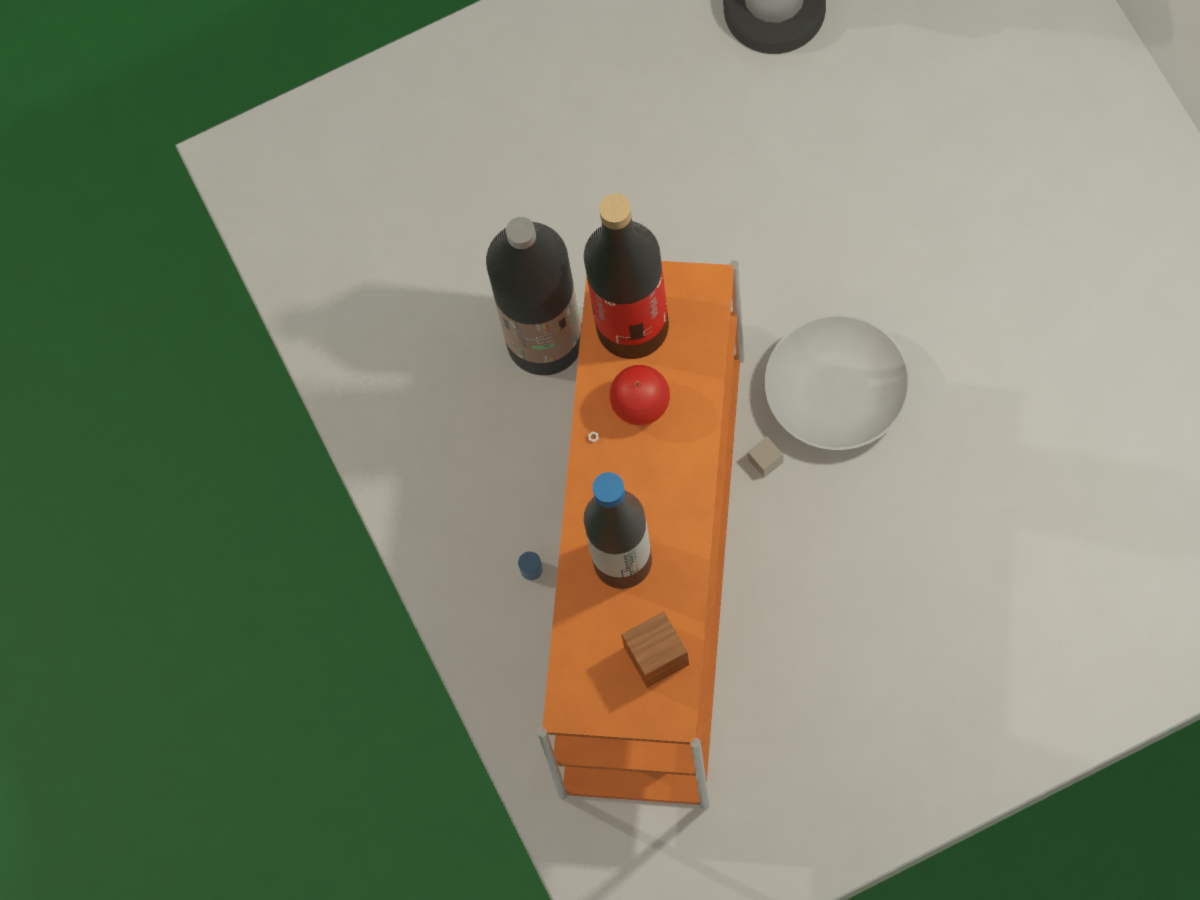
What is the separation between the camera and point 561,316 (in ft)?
11.248

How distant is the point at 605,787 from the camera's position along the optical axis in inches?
133.50

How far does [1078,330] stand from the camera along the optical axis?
3.540 metres

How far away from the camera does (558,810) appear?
3.396 meters

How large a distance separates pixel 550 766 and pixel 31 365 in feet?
4.539

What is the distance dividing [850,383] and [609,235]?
585 mm

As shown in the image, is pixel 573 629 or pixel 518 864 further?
pixel 518 864

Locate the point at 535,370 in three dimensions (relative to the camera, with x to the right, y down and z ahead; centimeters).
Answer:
(-7.3, -8.9, 355.2)

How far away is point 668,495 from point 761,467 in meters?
0.286

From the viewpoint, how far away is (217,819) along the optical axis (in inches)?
162.05

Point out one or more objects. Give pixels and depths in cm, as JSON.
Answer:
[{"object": "bottle", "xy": [617, 533], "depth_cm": 304.3}]

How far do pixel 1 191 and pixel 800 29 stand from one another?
52.71 inches

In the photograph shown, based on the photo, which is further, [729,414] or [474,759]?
[474,759]

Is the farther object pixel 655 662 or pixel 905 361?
pixel 905 361

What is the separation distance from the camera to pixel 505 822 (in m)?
4.089

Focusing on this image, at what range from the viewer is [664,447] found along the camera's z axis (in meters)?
3.237

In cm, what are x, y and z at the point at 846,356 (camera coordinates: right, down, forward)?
(27.7, -10.5, 354.3)

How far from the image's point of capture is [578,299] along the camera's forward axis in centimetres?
359.3
